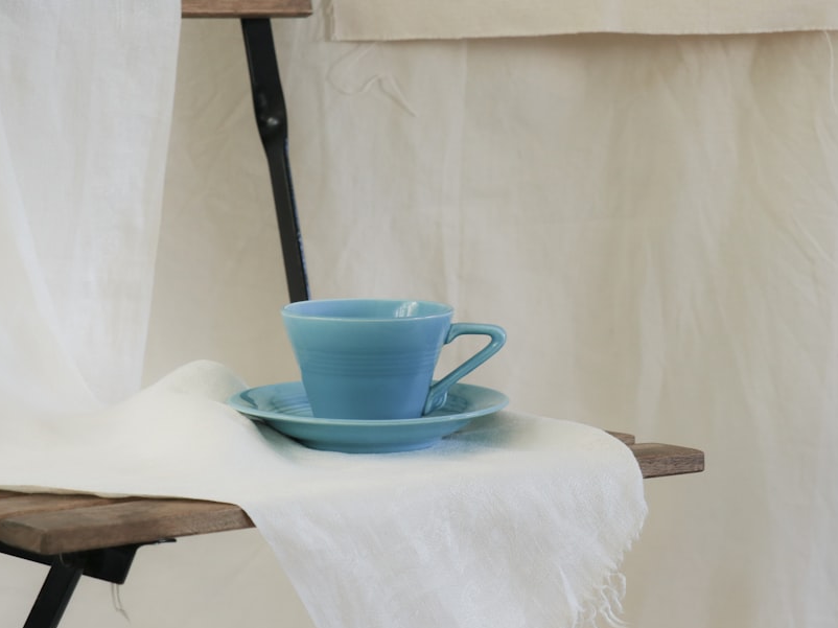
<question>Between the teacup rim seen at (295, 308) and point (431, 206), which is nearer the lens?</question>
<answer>The teacup rim seen at (295, 308)</answer>
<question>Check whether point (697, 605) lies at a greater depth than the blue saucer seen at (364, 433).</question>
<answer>Yes</answer>
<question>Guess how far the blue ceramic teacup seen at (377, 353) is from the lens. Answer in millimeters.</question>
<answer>About 971 millimeters</answer>
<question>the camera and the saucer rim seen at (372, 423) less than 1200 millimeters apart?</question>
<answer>Yes</answer>
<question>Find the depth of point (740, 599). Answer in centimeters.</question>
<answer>About 141.8 centimeters</answer>
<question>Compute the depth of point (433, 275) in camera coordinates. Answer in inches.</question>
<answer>About 55.3 inches</answer>
